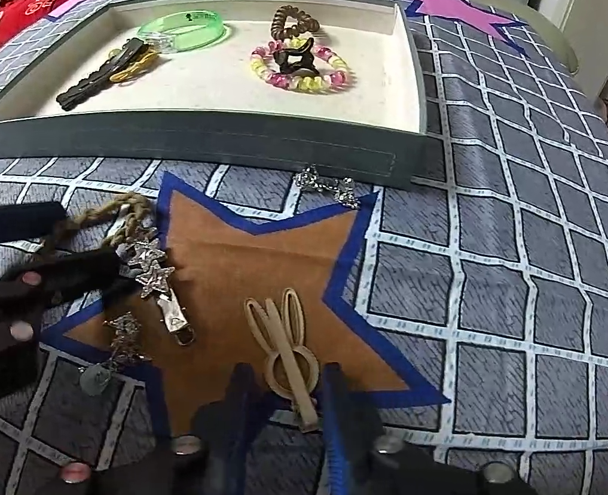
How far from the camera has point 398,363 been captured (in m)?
0.130

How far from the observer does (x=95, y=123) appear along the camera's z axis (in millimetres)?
165

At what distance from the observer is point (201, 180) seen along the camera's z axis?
6.99 inches

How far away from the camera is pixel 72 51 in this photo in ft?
0.835

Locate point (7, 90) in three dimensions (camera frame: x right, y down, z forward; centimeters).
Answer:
(-22.3, -12.9, 19.5)

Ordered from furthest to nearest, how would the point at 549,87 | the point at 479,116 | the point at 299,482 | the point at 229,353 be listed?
the point at 549,87 > the point at 479,116 > the point at 229,353 > the point at 299,482

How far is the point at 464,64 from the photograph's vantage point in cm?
26.9

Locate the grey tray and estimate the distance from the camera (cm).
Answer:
[199, 133], 16.7 cm

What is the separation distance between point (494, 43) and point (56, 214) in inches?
17.33

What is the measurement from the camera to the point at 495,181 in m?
0.189

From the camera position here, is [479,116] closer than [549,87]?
Yes

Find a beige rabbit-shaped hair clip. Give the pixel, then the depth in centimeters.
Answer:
(283, 336), 13.3 centimeters

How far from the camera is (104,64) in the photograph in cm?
23.7

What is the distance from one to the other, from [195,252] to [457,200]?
0.432 feet

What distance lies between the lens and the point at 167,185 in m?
0.175

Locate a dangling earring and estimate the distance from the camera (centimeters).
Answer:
[124,336], 12.4 centimeters

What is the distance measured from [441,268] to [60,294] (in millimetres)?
156

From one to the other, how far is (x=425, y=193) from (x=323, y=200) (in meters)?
0.054

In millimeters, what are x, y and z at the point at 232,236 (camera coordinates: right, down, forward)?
(-31, -5, 159)

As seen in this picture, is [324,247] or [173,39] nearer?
[324,247]

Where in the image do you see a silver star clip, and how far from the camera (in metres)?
(160, 270), 0.140 metres
